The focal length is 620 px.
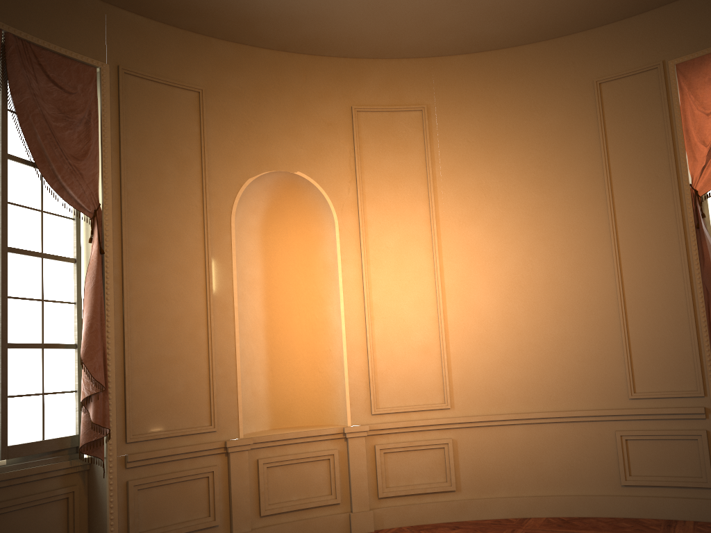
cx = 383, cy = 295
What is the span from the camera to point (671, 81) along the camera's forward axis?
5168 mm

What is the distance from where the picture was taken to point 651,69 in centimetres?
527

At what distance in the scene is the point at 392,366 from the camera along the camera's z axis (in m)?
5.48

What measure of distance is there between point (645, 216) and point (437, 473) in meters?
2.84

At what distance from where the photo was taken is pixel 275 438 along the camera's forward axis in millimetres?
5029

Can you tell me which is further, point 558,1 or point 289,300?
point 289,300

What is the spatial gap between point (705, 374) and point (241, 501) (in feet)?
12.5

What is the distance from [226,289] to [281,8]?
2287mm

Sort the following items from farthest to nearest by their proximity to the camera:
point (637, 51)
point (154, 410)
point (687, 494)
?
point (637, 51)
point (687, 494)
point (154, 410)

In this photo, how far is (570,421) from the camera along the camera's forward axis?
5334mm

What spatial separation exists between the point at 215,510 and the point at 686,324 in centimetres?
402

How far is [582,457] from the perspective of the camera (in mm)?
5279

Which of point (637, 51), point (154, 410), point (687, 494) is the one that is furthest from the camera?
point (637, 51)

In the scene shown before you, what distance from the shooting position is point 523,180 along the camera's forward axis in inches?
221

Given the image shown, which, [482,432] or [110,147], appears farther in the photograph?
[482,432]

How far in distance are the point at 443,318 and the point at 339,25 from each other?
2.67 m

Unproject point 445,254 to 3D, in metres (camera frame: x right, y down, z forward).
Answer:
(0.56, -0.37, 5.64)

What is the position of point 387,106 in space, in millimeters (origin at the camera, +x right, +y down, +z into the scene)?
(29, -1757, 5741)

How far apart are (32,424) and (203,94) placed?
112 inches

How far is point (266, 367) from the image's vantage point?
18.3ft

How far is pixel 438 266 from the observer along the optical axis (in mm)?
5601

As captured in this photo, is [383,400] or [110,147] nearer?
[110,147]

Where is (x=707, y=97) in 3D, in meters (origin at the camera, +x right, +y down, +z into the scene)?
(2.64, -1.61, 5.01)
